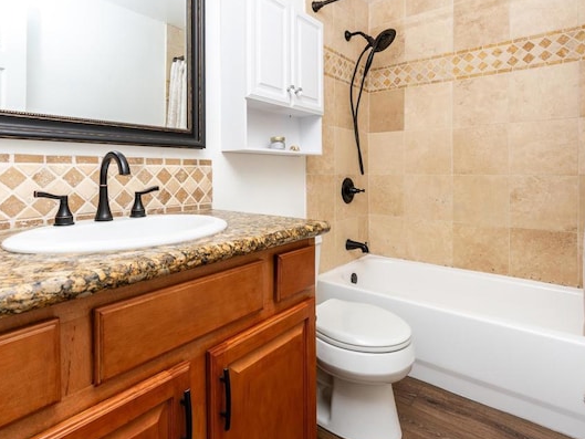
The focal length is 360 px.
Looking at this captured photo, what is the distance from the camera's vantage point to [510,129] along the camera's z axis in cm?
208

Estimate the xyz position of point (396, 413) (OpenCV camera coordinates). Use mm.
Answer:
(427, 800, 1493)

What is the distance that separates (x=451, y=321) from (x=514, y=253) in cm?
74

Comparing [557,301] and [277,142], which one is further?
[557,301]

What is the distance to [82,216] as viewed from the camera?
1062 mm

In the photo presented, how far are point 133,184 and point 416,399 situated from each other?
156 centimetres

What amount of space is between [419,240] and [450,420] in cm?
114

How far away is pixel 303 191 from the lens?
203 centimetres

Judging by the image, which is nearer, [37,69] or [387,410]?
[37,69]

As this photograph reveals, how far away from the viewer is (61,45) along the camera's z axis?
3.38ft

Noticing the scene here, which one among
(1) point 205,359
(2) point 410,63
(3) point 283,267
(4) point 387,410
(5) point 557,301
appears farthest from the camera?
(2) point 410,63

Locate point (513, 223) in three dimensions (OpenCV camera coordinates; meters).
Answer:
(1.25, 0.03, 2.10)

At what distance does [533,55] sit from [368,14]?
107 cm

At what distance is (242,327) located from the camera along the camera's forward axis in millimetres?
851

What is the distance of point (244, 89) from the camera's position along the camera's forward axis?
1.41 meters

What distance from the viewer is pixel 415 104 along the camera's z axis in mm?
2375

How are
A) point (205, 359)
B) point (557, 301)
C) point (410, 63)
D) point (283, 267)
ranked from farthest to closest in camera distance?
point (410, 63)
point (557, 301)
point (283, 267)
point (205, 359)

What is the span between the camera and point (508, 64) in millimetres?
2068

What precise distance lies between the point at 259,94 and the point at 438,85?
137cm

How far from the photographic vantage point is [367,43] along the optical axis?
8.07ft

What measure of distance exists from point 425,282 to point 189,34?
6.37 ft

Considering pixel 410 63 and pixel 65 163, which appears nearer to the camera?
pixel 65 163

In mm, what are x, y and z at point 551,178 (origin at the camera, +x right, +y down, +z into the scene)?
(1370, -216, 1980)
